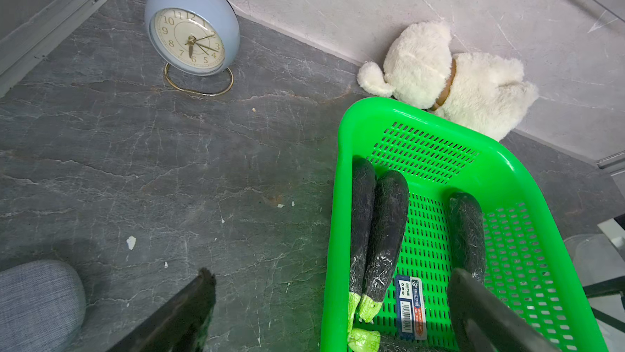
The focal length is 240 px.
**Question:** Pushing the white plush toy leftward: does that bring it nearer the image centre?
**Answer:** yes

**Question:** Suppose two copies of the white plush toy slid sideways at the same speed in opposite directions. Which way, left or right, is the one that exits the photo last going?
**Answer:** left

